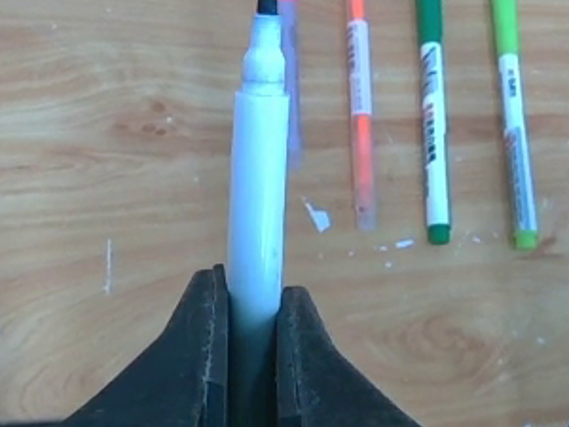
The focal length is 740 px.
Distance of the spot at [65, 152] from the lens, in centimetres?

I'd estimate 30.0 cm.

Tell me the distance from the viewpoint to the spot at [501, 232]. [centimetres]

The depth is 35.7 cm.

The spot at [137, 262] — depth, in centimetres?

About 29.8 cm from the camera.

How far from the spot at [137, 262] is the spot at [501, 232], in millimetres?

It's about 174 mm.

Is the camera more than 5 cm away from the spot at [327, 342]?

Yes

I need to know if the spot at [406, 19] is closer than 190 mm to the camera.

No

